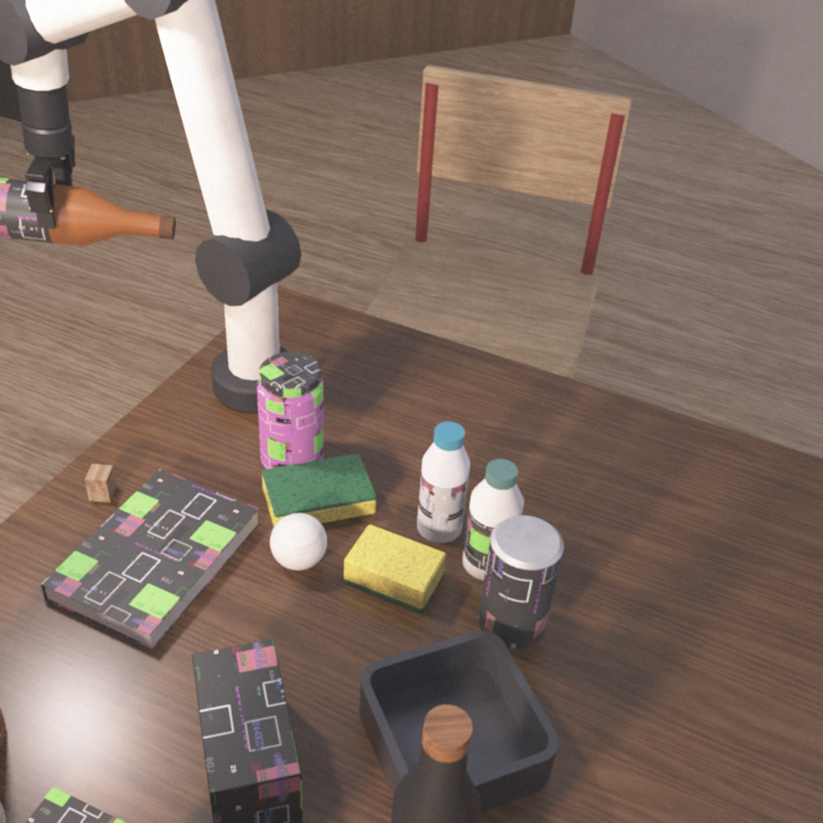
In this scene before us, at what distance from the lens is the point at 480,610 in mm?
941

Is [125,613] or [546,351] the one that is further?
[546,351]

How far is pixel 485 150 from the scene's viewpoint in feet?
6.749

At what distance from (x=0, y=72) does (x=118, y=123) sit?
0.435 metres

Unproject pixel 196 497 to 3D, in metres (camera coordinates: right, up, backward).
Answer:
(-0.227, -0.091, -1.038)

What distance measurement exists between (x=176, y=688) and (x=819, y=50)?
141.16 inches

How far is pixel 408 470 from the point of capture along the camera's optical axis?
1.123 meters

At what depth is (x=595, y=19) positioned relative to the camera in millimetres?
4628

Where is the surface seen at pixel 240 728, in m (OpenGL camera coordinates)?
(-0.133, -0.248, -0.767)

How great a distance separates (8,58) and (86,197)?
20.1cm

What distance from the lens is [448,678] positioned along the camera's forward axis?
2.964ft

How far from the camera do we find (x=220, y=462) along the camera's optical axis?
111.5 cm

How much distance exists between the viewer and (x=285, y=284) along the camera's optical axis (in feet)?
9.531

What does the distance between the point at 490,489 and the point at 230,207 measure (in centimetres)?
41.0

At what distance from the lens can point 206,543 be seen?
98.8 centimetres

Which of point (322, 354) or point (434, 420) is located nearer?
point (434, 420)

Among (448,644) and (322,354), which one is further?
(322,354)
